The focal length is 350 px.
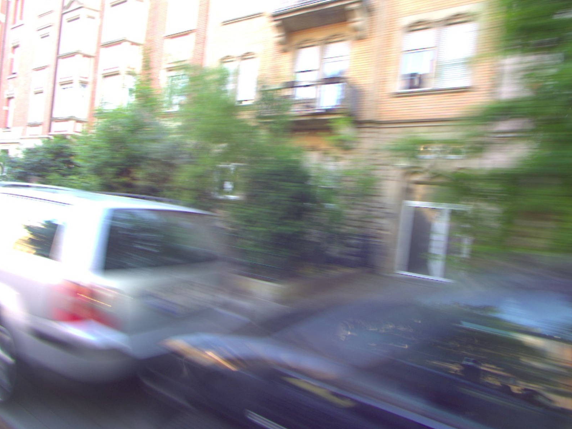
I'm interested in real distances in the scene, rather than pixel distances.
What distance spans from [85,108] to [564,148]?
22340mm

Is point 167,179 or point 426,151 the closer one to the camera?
point 426,151

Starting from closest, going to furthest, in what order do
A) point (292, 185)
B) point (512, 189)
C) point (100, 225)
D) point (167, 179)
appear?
1. point (100, 225)
2. point (512, 189)
3. point (292, 185)
4. point (167, 179)

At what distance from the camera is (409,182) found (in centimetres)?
1091

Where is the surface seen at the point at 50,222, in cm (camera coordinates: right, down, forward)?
(-167, 5, 252)

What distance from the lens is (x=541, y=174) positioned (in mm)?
3953

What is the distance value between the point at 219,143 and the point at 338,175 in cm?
433

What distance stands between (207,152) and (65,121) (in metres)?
17.9

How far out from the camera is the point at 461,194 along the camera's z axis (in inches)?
163

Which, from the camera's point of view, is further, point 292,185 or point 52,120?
point 52,120

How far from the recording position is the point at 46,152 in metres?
10.8

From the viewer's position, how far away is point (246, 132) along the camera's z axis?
625cm

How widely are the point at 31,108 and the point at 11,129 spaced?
3120 millimetres

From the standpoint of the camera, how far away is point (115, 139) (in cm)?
827

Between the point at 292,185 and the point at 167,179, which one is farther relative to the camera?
the point at 167,179

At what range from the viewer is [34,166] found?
10340 millimetres

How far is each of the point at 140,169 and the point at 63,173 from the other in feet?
14.6

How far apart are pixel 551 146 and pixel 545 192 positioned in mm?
523

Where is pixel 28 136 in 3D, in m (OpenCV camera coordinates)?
(-16.84, -4.86, 23.29)

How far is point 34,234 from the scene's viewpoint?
3240 millimetres

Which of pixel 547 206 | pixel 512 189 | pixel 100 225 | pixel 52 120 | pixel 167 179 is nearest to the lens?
pixel 100 225

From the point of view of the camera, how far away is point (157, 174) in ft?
25.9

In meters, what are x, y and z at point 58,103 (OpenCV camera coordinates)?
(-13.32, -6.22, 20.91)
